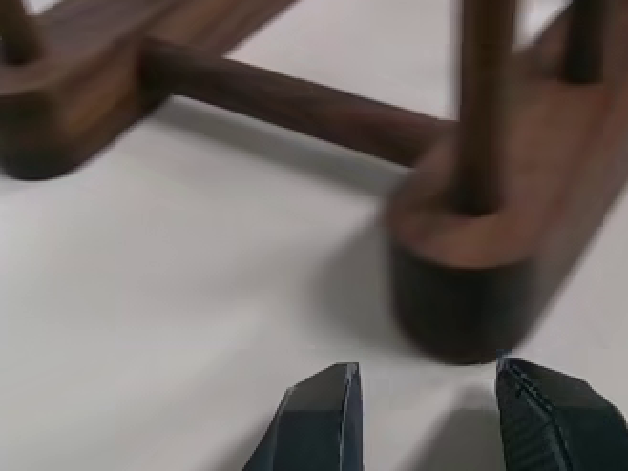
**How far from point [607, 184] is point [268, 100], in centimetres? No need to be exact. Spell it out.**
Six centimetres

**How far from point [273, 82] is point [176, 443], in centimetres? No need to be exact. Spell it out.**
Seven centimetres

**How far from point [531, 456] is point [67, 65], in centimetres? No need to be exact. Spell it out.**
Eleven centimetres

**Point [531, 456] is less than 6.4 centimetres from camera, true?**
No

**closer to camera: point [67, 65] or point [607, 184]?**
Point [607, 184]

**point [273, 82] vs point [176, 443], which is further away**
Point [273, 82]

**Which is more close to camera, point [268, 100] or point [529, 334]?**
Point [529, 334]

